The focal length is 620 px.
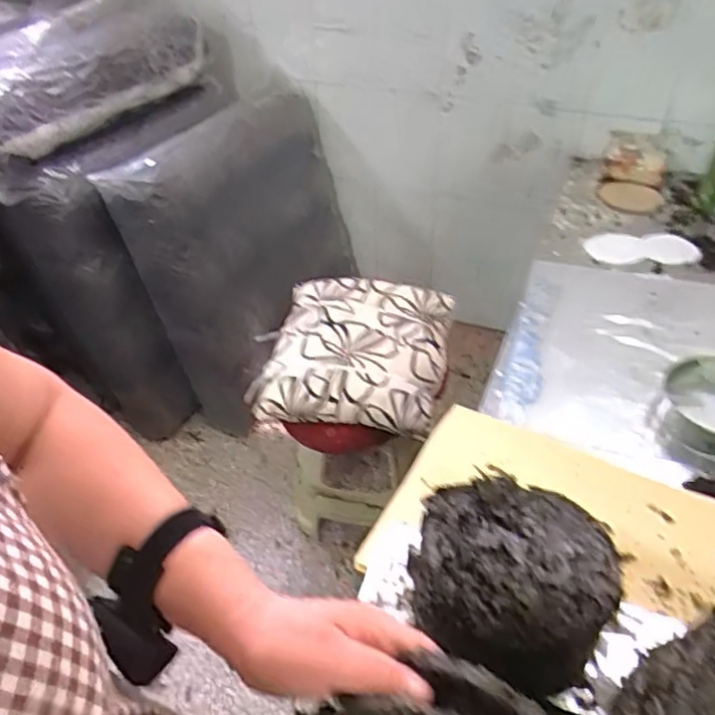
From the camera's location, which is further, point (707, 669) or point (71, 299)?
point (71, 299)

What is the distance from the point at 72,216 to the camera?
1.43 meters

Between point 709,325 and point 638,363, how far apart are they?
170mm

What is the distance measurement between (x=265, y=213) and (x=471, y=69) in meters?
0.62

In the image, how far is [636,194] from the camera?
139.5 cm

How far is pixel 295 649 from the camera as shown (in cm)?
35.8

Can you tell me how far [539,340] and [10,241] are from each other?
123.7cm

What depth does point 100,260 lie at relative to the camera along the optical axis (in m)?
1.50

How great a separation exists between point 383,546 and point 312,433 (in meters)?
0.46

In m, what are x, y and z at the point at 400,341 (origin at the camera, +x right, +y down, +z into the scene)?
(0.086, -0.032, 1.250)

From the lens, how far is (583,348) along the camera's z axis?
1.07 metres

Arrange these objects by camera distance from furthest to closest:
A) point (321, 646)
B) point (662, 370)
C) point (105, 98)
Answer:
point (105, 98) → point (662, 370) → point (321, 646)

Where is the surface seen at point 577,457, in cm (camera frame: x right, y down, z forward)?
(31.2, 14.1, 87.3)

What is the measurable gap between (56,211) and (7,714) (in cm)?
140.9

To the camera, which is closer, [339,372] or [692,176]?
[339,372]

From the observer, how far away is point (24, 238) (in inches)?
57.63

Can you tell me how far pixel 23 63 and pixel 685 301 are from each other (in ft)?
4.79

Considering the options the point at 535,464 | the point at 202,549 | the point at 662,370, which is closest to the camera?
the point at 202,549

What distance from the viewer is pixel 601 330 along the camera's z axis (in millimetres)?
1108

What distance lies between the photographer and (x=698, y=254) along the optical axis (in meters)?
1.25

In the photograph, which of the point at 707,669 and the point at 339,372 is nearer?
the point at 707,669

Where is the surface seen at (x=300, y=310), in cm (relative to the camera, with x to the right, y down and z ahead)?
(-12.5, -10.3, 135.5)

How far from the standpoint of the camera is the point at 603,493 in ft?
2.65
